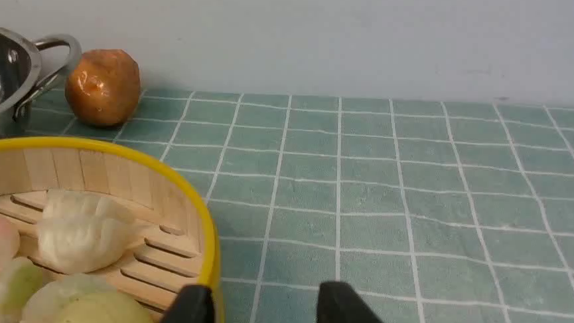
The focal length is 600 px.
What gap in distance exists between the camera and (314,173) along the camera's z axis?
0.467 m

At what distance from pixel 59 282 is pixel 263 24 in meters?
0.327

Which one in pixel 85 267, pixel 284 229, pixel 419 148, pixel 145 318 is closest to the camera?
pixel 145 318

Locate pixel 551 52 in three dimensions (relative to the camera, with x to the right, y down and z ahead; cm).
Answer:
(23.1, -9.6, 54.9)

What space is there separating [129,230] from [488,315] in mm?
209

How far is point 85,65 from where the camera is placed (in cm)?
49.2

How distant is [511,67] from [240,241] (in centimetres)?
31.4

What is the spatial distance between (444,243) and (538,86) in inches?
9.60

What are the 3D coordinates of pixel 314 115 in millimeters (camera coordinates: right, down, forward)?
(25, -41, 547)

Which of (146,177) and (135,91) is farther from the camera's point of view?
(135,91)

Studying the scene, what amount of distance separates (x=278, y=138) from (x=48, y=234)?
22.7 cm

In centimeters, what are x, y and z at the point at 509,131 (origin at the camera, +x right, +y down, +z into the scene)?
(18.8, -2.6, 52.8)

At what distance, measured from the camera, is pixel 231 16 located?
21.78 inches

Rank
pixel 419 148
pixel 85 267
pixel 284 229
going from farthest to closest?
1. pixel 419 148
2. pixel 284 229
3. pixel 85 267

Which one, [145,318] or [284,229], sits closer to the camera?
[145,318]

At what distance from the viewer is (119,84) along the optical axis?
0.493m

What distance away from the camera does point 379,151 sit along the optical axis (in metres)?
0.496

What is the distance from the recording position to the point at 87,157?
1.279 ft

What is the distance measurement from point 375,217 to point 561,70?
257 mm

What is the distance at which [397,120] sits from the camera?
1.776ft

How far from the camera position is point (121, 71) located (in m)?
0.499

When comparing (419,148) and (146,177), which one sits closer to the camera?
(146,177)

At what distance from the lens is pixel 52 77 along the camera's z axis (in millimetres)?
442
